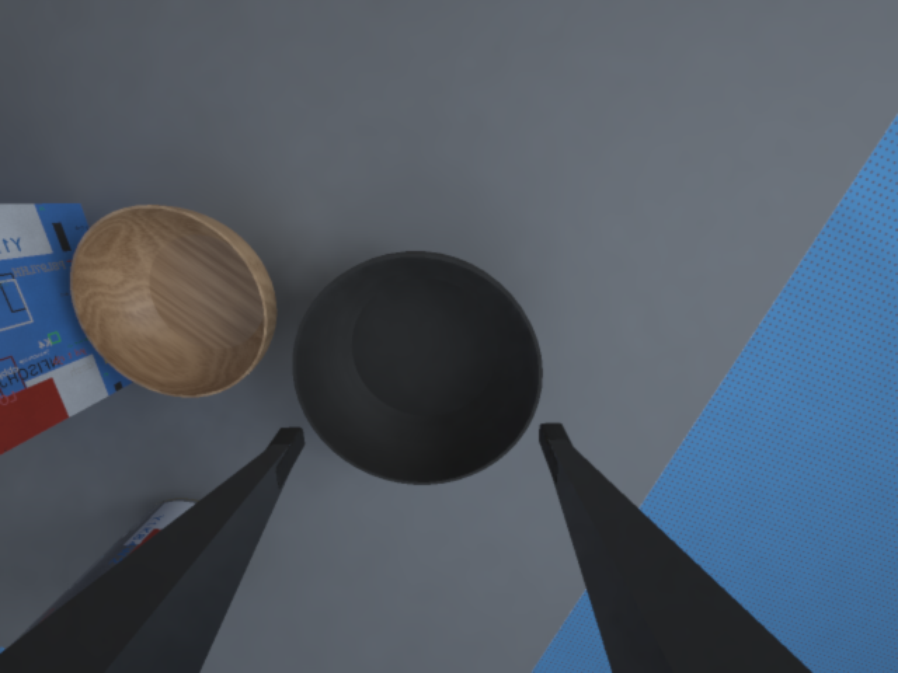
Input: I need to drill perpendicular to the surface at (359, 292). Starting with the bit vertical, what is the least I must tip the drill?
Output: About 51°
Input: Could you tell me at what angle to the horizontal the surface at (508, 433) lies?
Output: About 84°
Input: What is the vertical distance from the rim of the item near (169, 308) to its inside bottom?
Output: About 3 cm
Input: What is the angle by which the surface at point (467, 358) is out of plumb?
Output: About 90°
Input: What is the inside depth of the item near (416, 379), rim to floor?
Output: About 4 cm
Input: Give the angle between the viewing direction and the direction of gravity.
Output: About 18°
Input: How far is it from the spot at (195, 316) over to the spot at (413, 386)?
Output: About 13 cm
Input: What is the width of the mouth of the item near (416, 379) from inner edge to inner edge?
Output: About 11 cm
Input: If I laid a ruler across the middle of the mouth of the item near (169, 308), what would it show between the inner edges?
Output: About 9 cm
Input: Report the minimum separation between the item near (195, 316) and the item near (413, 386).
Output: About 2 cm
